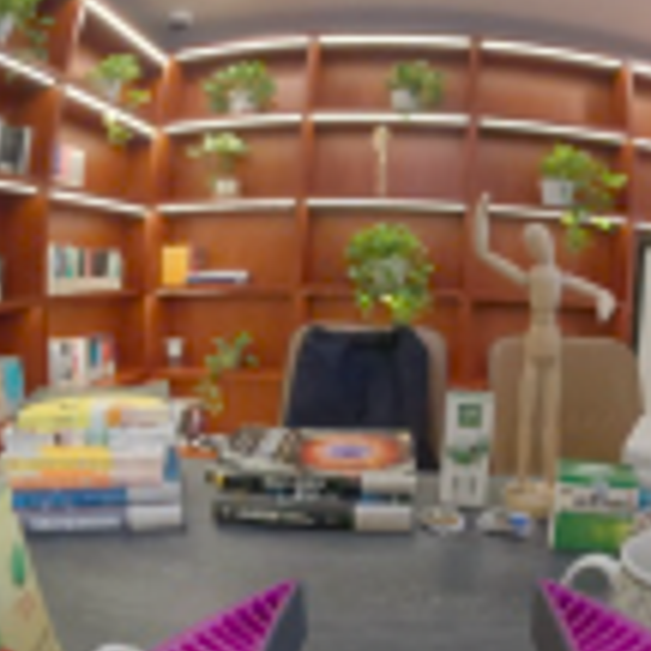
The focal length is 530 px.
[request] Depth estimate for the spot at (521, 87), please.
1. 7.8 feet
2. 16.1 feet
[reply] 1
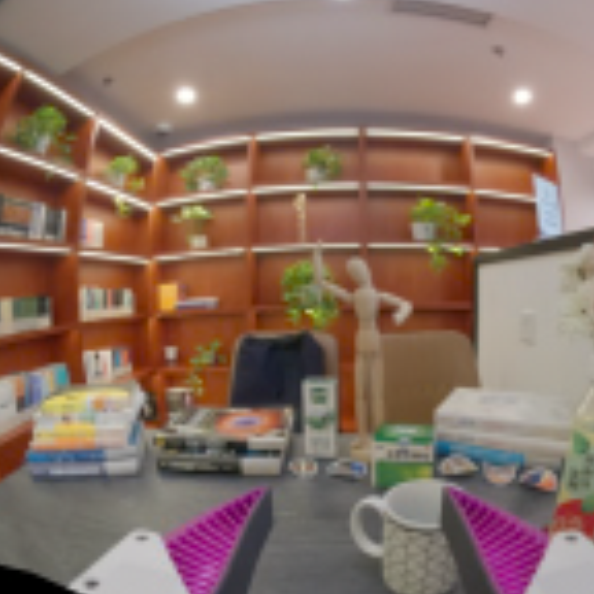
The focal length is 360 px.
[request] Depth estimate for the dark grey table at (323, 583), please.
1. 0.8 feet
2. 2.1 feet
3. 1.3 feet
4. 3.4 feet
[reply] 1
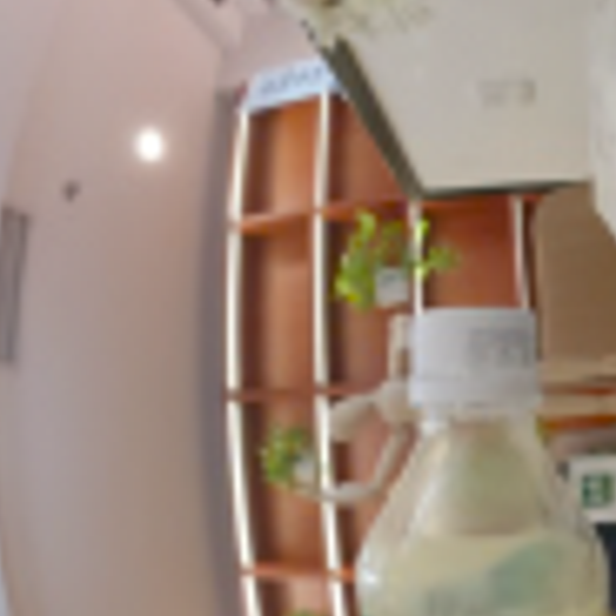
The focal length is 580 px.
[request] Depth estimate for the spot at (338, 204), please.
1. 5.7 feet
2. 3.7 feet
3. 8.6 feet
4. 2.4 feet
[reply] 3
